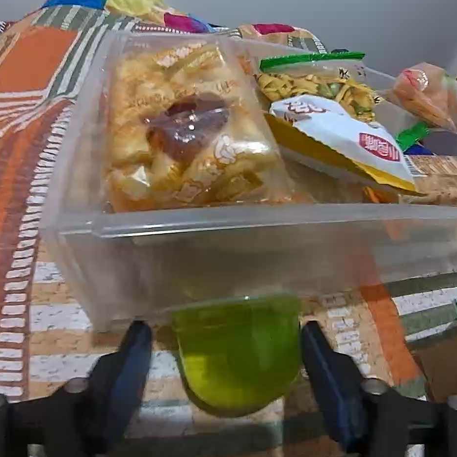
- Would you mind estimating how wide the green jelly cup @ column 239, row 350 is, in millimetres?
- Roughly 43 mm.
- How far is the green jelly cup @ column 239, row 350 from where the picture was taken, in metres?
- Approximately 0.101 m.
